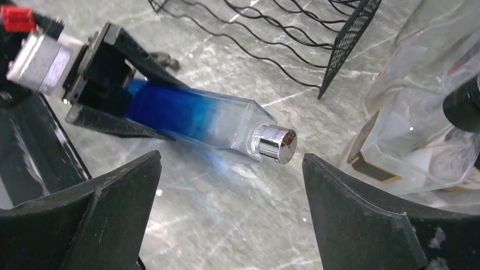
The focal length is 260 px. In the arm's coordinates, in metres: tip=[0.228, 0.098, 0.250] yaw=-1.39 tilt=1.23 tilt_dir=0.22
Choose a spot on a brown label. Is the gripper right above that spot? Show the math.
Brown label: at (356, 160)
Spot straight below the gripper: (257, 198)
Error right in the image ≈ 0.104 m
Error up in the image ≈ 0.022 m
Image right, in the arm's axes = (cos(yaw), sin(yaw)) = (cos(-1.39), sin(-1.39)) = (0.180, -0.984)
Image up, in the arm's axes = (-sin(yaw), cos(yaw)) = (0.984, 0.180)
Move = error right · image right + error up · image up = 0.104 · (0.180, -0.984) + 0.022 · (0.984, 0.180) = (0.040, -0.098) m
Goal = tip + move = (0.228, 0.098) + (0.040, -0.098) = (0.268, 0.000) m
Distance to move = √(0.040² + (-0.098)²) = 0.106 m
Lined up (within 0.02 m)? 0.106 ≥ 0.02, so no
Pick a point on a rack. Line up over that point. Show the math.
Rack: at (346, 2)
Spot straight below the gripper: (257, 198)
Error right in the image ≈ 0.170 m
Error up in the image ≈ 0.341 m
Image right, in the arm's axes = (cos(yaw), sin(yaw)) = (cos(-1.39), sin(-1.39)) = (0.180, -0.984)
Image up, in the arm's axes = (-sin(yaw), cos(yaw)) = (0.984, 0.180)
Move = error right · image right + error up · image up = 0.170 · (0.180, -0.984) + 0.341 · (0.984, 0.180) = (0.366, -0.106) m
Goal = tip + move = (0.228, 0.098) + (0.366, -0.106) = (0.594, -0.008) m
Distance to move = √(0.366² + (-0.106)²) = 0.381 m
Lined up already (within 0.02 m)? 0.381 ≥ 0.02, so no
